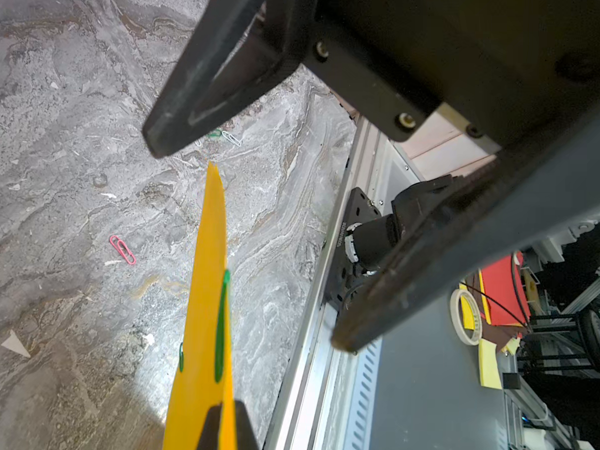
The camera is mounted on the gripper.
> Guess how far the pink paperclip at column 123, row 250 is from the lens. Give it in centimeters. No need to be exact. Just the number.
25
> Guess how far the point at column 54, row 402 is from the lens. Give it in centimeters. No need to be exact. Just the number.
19
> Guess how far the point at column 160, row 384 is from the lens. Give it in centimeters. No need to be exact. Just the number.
25
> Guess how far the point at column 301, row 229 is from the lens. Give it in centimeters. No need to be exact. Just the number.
43
